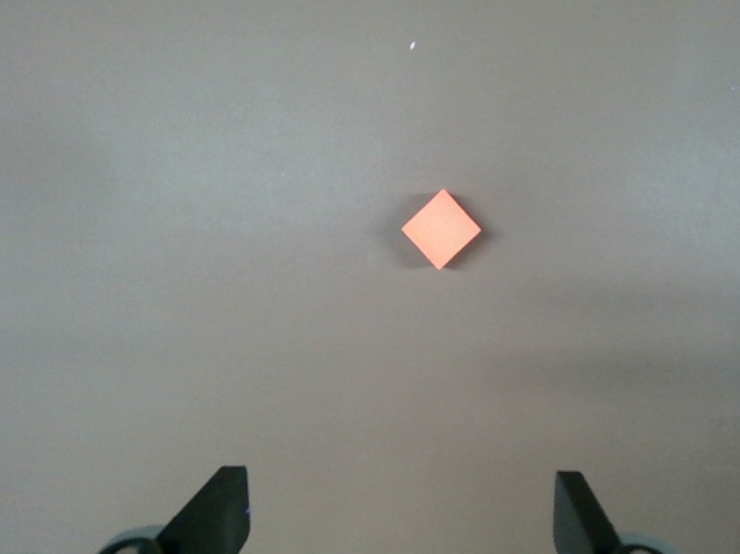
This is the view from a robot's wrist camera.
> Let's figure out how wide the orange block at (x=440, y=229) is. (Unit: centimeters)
~6.1 centimeters
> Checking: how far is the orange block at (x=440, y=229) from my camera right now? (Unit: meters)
~0.553 meters
